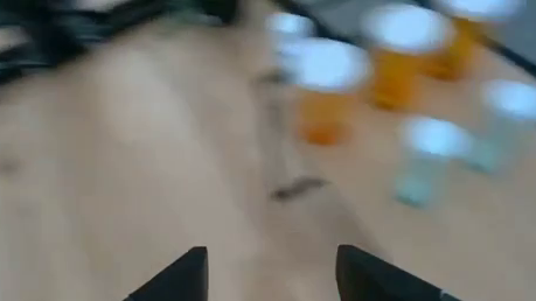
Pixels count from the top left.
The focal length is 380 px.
Prompt: Which one, up or down in the camera frame, makes the tool point straight at the white cap @ (333, 68)?
Response: Up

Prompt: side-to-side offset of the white cap @ (333, 68) from fingertips
Response: Right 1.8 in

Prompt: Determine the axial distance between the fingertips and the white cap @ (333, 68).
Response: 6.5 in

